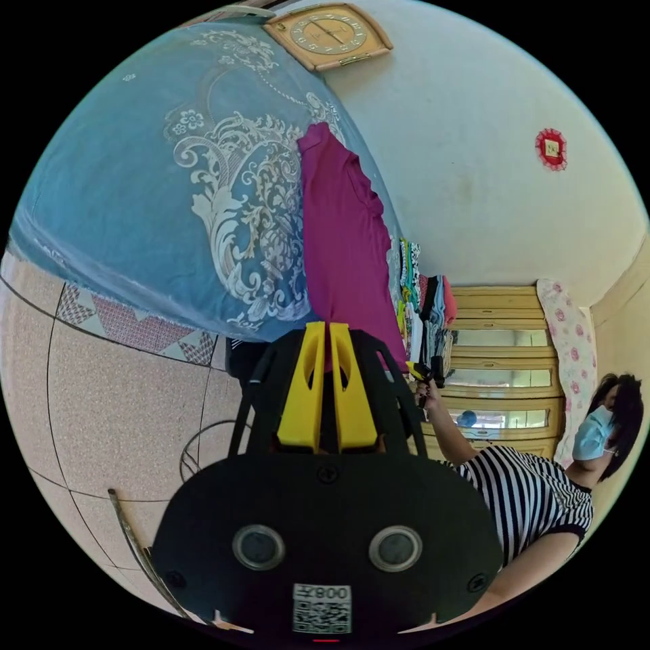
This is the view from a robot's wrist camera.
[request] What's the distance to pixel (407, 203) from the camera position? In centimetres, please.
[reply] 106cm
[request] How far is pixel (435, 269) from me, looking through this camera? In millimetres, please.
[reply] 1683mm
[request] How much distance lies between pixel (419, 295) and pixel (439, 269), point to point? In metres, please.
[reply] 0.77m
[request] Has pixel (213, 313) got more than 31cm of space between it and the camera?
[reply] Nope
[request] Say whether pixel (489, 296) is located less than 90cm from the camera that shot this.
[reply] Nope
